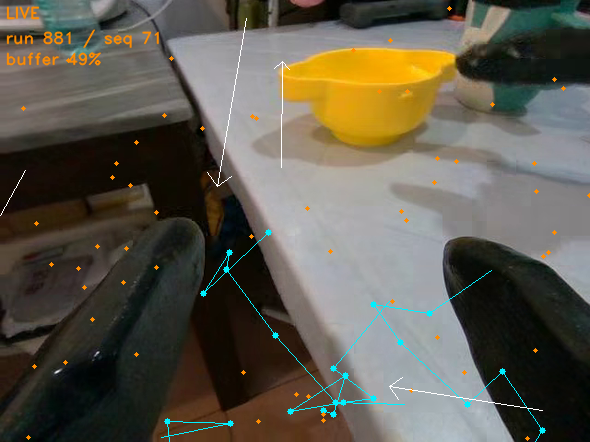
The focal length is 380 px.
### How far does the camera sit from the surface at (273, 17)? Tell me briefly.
About 26.9 in.

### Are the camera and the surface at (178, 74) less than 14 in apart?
No.

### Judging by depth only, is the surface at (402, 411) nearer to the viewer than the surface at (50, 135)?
Yes.

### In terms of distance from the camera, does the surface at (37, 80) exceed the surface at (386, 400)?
Yes.

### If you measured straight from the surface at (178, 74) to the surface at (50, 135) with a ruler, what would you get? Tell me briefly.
Roughly 9.1 in in a straight line.

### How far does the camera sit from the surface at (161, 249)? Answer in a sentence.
I'd estimate 3.1 in.

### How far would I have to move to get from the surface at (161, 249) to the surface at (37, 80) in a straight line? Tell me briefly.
Close to 19.8 in.

